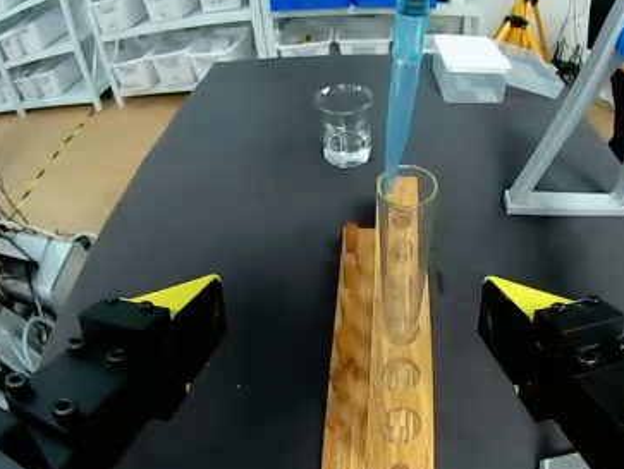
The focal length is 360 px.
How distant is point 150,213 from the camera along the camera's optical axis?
1.371 ft

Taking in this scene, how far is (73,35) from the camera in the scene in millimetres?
1777

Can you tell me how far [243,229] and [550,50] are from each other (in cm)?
260.3

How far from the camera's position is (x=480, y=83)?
18.30 inches

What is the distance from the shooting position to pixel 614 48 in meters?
0.184

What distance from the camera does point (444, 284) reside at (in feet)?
1.035

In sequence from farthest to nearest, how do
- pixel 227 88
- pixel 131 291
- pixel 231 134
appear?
1. pixel 227 88
2. pixel 231 134
3. pixel 131 291

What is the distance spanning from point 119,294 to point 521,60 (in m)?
0.701

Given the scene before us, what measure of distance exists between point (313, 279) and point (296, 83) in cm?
39.0

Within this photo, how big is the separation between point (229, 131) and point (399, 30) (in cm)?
46.4

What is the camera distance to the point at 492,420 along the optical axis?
0.230 metres

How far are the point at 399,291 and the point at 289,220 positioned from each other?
240 mm

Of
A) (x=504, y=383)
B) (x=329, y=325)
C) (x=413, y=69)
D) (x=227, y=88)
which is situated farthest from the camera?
(x=227, y=88)

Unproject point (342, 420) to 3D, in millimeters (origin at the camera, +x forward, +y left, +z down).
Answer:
(241, -18, 138)

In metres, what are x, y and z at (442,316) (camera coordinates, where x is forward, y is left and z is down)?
(0.296, -0.109, 0.075)

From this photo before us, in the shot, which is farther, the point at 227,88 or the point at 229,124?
the point at 227,88

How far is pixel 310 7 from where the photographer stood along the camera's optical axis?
152.7cm

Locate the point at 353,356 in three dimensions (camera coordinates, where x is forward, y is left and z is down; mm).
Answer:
(272, -29, 96)

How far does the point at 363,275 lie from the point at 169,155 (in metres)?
0.338

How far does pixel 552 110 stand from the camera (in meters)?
0.454

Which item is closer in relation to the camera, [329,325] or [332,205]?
[329,325]

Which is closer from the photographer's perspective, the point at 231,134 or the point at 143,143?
the point at 231,134

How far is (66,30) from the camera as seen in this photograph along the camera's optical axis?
6.890ft
